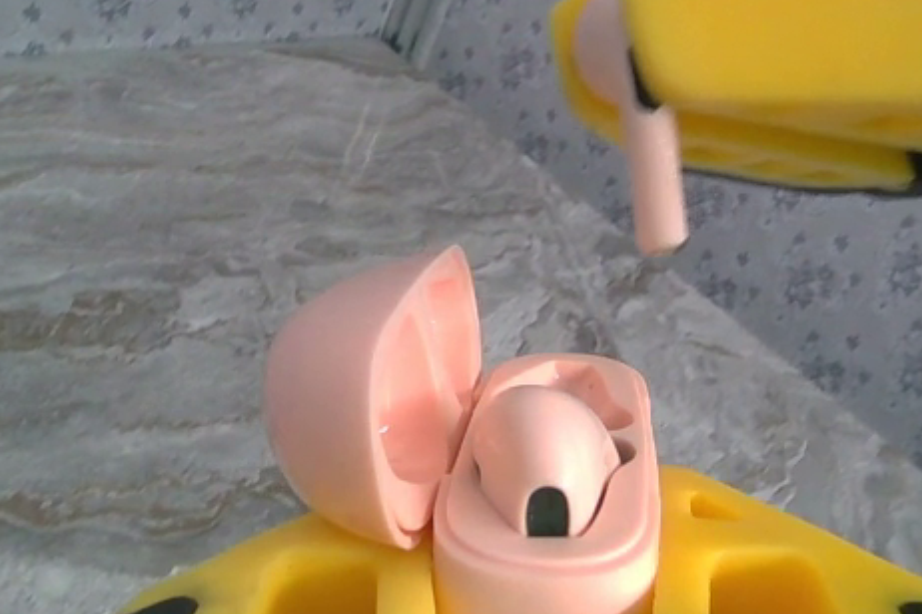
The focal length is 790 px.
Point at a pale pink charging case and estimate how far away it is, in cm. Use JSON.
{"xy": [543, 545], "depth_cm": 6.3}
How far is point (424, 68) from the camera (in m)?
0.850
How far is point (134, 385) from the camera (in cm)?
35.4
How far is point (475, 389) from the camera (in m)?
0.092
